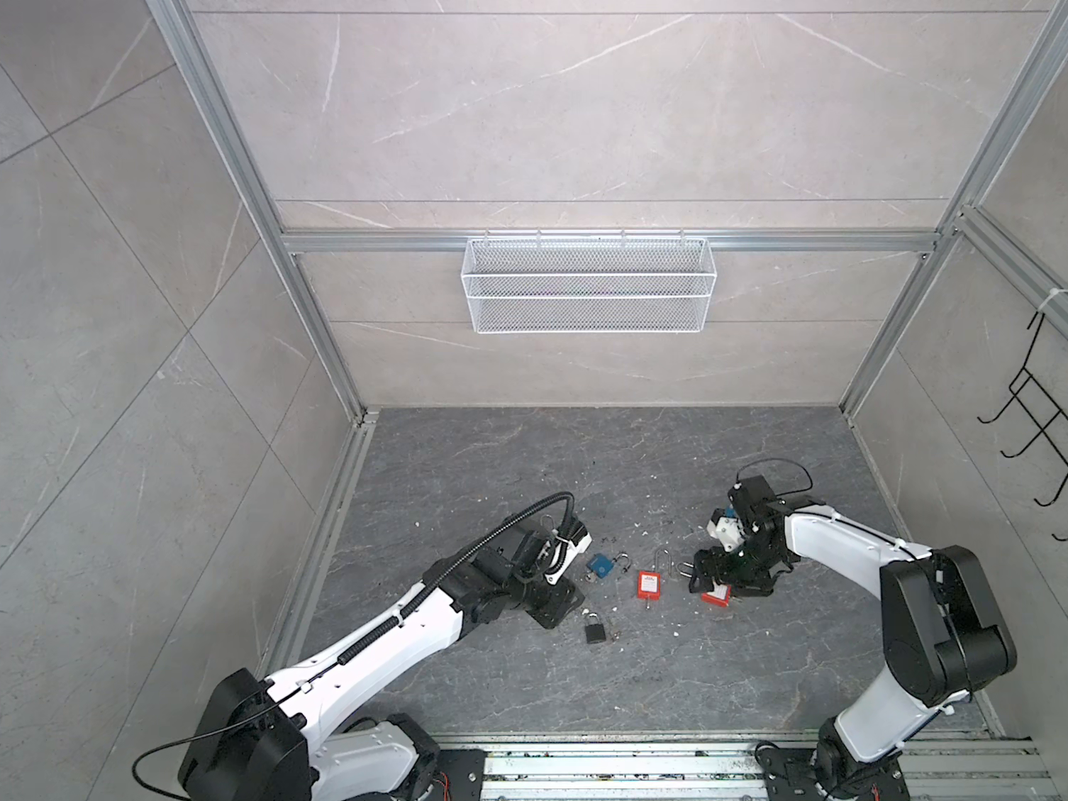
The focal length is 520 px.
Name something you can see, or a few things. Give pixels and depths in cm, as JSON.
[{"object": "blue padlock", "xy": [601, 564], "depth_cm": 97.1}, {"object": "aluminium base rail", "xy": [681, 792], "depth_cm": 74.5}]
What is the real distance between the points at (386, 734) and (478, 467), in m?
0.591
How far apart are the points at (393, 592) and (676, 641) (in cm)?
51.1
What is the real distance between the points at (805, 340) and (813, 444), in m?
0.231
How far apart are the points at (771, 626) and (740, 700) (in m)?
0.146
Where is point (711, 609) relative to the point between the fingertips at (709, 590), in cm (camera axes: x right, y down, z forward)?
0.4, 3.3, 0.3
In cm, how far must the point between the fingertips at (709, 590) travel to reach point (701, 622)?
5.7
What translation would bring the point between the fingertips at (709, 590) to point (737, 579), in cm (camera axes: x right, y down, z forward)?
2.1, -4.2, -9.3
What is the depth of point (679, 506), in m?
1.060
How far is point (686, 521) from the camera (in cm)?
103.7
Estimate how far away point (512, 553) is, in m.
0.618
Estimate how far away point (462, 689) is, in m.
0.835
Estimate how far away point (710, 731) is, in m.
0.799
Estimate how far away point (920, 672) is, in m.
0.478
